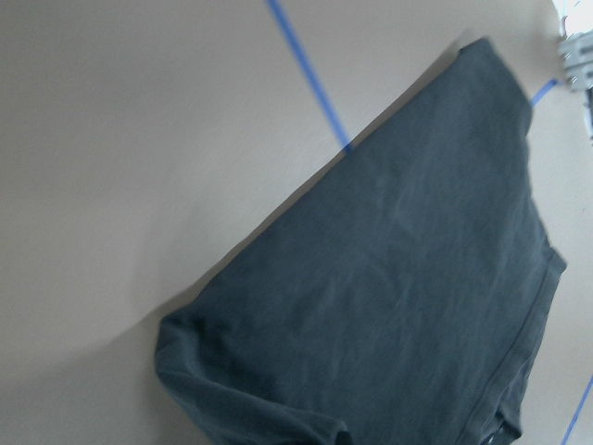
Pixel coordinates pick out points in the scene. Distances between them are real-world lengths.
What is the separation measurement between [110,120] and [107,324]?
12.0 centimetres

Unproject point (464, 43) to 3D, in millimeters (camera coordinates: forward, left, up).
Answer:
(446, -174, 189)

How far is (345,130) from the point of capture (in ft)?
1.167

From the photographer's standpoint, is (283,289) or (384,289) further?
(384,289)

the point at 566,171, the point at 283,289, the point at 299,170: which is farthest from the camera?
the point at 566,171

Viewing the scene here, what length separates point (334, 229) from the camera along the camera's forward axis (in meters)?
0.336

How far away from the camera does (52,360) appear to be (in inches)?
9.23

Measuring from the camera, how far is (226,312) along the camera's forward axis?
0.916 feet

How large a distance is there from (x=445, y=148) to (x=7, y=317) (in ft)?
1.229

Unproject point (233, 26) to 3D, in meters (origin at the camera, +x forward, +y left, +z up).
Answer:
(0.298, 0.044, 0.137)

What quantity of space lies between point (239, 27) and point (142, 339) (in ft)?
0.714

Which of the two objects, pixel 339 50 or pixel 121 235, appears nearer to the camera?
pixel 121 235

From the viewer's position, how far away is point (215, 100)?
0.290m

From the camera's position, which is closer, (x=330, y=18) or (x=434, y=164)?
(x=330, y=18)

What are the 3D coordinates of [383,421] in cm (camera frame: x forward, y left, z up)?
(37.0, -7.4, -16.9)

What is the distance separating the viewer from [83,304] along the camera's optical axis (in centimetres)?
24.3

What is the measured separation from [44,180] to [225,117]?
11.8 centimetres

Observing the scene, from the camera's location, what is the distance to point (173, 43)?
0.274 meters

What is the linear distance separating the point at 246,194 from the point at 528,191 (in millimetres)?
373

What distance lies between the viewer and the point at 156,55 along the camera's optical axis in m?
0.268

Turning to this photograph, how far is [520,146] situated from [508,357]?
0.776ft

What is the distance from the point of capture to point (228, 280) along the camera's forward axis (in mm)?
283

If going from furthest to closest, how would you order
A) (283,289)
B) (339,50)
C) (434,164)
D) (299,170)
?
(434,164)
(339,50)
(299,170)
(283,289)
